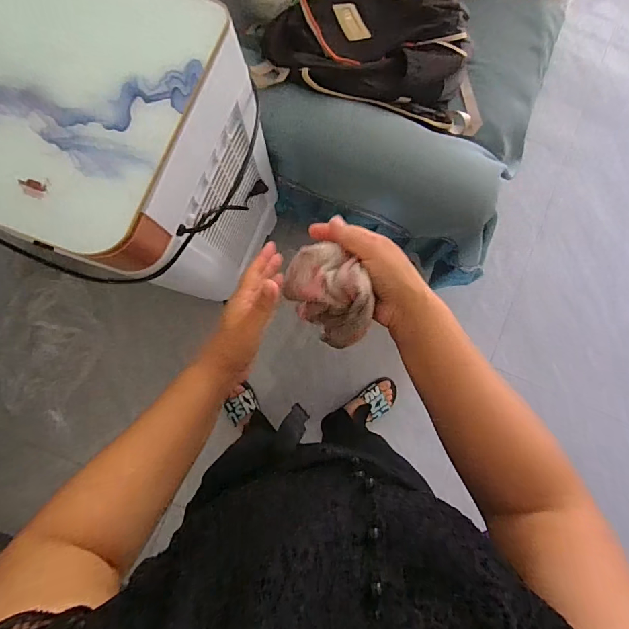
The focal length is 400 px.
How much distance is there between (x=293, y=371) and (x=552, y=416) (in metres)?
0.930

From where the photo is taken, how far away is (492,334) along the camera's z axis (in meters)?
1.400

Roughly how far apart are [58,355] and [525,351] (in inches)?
62.16

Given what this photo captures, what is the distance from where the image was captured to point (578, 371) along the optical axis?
4.586ft

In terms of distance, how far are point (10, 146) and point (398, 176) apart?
0.688 metres

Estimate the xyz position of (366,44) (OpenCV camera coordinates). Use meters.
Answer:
(0.114, -0.586, 0.832)

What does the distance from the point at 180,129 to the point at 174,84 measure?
0.050 metres

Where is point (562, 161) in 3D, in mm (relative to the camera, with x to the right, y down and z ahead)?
(898, -556, 1382)

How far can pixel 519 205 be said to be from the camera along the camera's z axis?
142.2cm

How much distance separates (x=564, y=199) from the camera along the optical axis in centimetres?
139.0

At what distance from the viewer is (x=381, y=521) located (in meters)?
0.258

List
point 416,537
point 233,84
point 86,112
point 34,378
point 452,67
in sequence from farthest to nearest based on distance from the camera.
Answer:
point 34,378
point 452,67
point 233,84
point 86,112
point 416,537

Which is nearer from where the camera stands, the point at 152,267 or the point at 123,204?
the point at 123,204

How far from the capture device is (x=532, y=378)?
4.611 ft

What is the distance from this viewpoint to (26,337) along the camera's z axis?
4.273 feet

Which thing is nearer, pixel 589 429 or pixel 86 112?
pixel 86 112

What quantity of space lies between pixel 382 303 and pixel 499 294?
1.169 meters

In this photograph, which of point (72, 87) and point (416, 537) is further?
point (72, 87)

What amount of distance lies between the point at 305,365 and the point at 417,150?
2.528ft

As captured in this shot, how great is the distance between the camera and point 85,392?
137.4cm

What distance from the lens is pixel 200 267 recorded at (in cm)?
73.8

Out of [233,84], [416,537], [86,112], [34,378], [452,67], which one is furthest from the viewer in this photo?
[34,378]

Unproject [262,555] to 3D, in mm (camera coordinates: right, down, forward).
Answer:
(-27, 126, 218)
